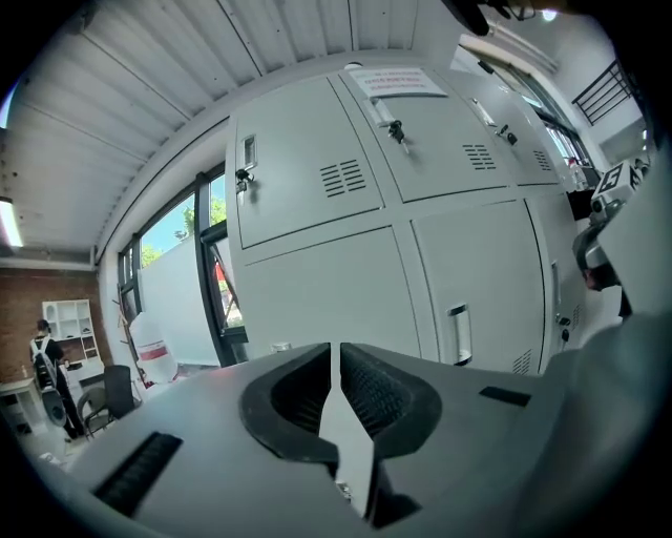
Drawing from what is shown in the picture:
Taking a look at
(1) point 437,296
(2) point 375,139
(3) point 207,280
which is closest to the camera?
(1) point 437,296

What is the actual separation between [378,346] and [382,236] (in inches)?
6.95

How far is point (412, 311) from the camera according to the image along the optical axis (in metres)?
0.23

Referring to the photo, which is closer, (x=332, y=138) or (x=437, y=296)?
(x=437, y=296)

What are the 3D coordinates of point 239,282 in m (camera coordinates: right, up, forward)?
(-0.183, -0.029, 0.274)

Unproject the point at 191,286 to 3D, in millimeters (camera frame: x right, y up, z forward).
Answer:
(-1375, -187, 1198)

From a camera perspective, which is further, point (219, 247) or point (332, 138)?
point (219, 247)

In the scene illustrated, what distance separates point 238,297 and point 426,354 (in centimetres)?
35.1

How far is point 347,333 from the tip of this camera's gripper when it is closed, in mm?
147

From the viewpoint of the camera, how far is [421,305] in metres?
0.23

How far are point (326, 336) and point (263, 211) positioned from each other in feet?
0.82

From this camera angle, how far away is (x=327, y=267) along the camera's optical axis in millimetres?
254

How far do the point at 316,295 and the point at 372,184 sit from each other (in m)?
0.21

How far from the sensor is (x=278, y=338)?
0.26m

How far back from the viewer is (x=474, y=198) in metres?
0.22

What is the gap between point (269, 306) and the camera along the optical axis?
265 mm

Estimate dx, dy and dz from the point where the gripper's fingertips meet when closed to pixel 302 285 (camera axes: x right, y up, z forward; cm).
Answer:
(-6.3, 2.3, 14.8)

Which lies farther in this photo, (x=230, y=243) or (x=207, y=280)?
(x=207, y=280)

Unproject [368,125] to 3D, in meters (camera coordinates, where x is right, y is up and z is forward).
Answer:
(0.063, 0.284, 0.254)

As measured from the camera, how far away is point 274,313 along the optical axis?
0.26 m

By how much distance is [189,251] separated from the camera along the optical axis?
1.22m

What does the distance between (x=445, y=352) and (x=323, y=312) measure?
0.22 metres

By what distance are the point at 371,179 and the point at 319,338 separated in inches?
11.23

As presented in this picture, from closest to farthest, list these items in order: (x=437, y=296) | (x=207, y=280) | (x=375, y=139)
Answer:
(x=437, y=296)
(x=375, y=139)
(x=207, y=280)

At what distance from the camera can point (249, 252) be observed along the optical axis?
27.4 cm

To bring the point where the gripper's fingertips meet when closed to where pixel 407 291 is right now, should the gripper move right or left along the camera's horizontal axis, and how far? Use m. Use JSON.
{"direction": "right", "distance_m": 0.104}

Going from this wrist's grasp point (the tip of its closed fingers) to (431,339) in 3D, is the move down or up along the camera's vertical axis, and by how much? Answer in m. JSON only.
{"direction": "down", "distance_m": 0.067}
